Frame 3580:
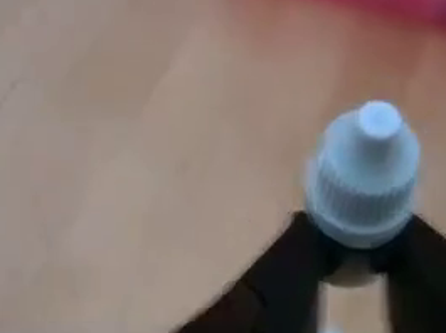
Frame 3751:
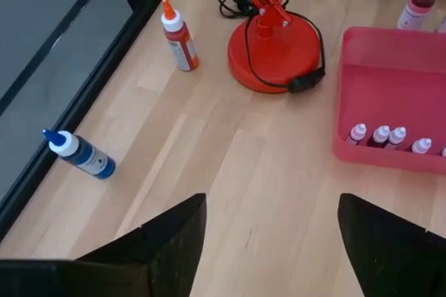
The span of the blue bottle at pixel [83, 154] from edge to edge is 3.4 cm.
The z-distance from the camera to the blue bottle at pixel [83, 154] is 34.5 cm.
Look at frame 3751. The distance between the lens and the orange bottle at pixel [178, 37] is 40.0 cm.
